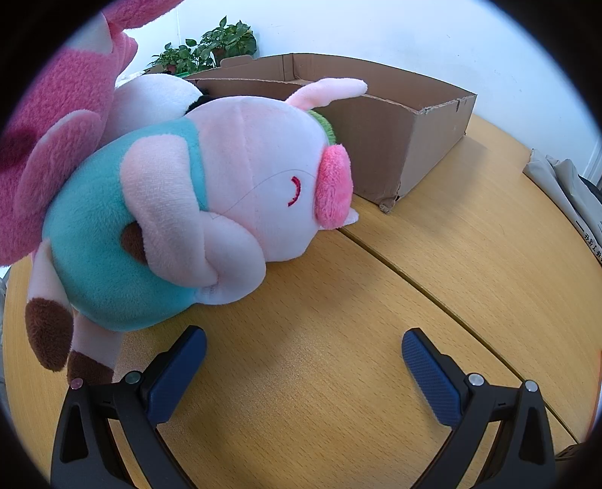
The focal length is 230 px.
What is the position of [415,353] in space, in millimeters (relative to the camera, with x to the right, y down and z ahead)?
(50, 46, 85)

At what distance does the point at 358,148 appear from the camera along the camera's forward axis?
14.3 centimetres

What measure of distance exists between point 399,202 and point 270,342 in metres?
0.139

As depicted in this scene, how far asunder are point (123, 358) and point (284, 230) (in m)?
0.116

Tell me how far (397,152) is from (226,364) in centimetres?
14.9

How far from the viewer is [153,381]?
0.192ft

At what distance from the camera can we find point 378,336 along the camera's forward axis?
10.2 centimetres

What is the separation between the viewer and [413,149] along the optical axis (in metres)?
0.127

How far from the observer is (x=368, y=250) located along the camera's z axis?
0.139 metres

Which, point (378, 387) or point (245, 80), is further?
point (245, 80)

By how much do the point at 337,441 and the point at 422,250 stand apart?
12.1 centimetres

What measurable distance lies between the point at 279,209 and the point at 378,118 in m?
0.089

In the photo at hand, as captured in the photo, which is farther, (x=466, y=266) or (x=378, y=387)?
(x=466, y=266)

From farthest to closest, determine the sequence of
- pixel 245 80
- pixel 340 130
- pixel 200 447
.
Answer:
pixel 245 80, pixel 340 130, pixel 200 447

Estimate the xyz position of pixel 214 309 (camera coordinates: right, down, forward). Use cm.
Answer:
(-4.5, 3.4, 11.2)

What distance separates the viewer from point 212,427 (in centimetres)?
7.3

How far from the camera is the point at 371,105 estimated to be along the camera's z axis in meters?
0.114

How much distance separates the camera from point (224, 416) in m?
0.077

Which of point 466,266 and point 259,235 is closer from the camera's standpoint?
point 259,235

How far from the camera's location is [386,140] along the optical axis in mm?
126

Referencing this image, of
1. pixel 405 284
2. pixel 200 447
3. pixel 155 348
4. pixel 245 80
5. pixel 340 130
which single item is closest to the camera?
pixel 200 447

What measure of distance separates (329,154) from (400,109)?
2.45 inches

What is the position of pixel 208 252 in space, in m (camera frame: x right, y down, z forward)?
(-0.031, 0.002, 0.074)
